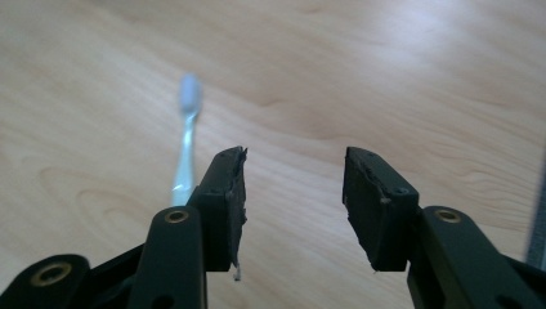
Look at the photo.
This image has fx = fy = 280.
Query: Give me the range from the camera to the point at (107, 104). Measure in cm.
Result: 19.5
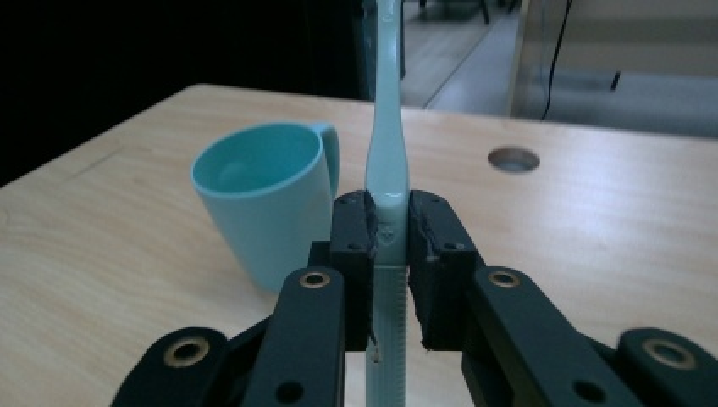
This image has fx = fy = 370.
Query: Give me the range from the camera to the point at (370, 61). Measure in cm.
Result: 164.9
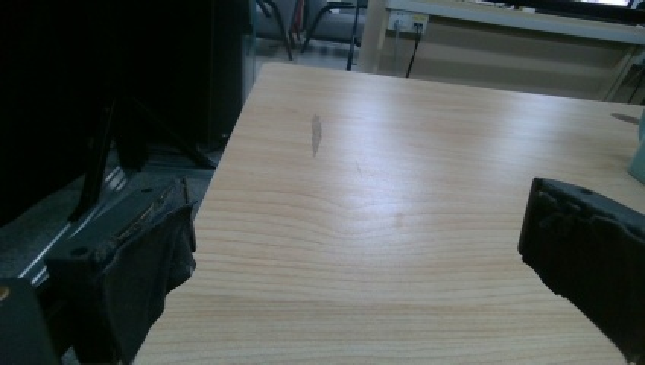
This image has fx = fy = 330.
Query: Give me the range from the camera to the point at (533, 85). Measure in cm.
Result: 144.6
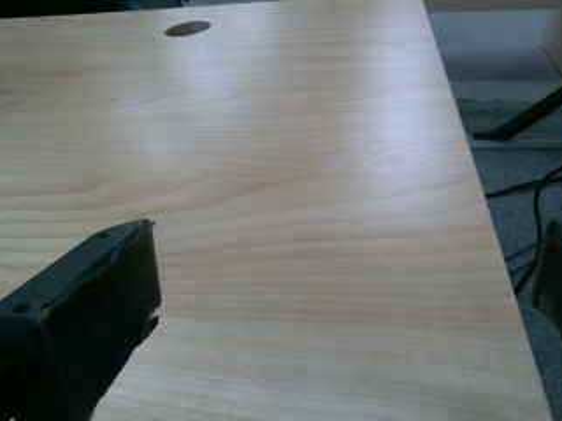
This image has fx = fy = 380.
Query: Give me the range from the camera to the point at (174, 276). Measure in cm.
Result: 16.6
